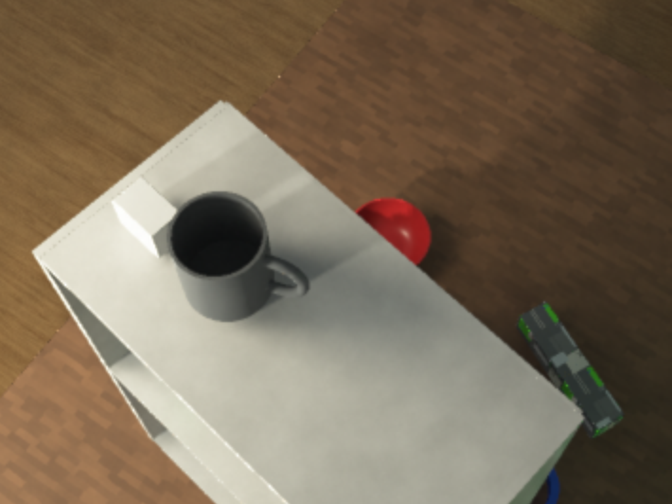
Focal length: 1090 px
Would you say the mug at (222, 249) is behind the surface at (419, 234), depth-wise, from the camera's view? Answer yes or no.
no
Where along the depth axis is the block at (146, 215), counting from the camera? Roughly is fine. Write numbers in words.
ninety-two centimetres
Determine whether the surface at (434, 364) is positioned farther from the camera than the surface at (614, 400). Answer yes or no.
no
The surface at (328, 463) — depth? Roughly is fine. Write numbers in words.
eighty-seven centimetres
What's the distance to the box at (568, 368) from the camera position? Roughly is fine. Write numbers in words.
one hundred forty-six centimetres
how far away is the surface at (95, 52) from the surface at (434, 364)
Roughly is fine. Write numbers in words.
two hundred centimetres
